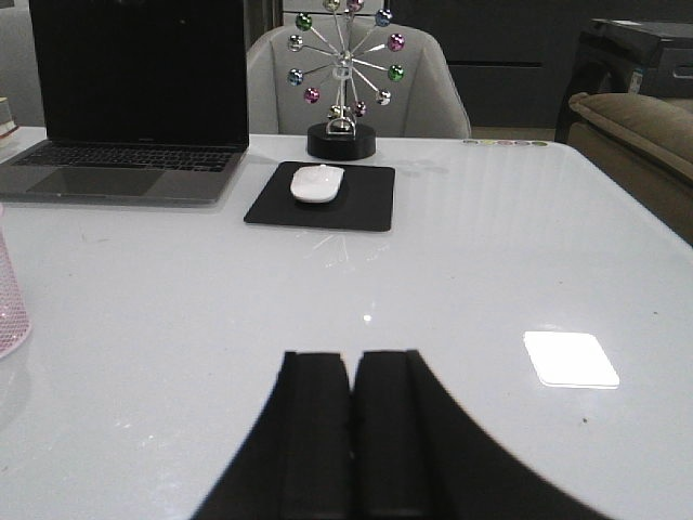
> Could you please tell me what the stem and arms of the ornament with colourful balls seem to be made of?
They seem to be made of shiny, silver-coloured metal.
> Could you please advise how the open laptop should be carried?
Close it, then support its base.
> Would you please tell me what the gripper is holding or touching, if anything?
Nothing; its jaws look empty.
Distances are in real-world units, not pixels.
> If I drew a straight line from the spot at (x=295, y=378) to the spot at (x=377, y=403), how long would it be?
Approximately 17 mm.
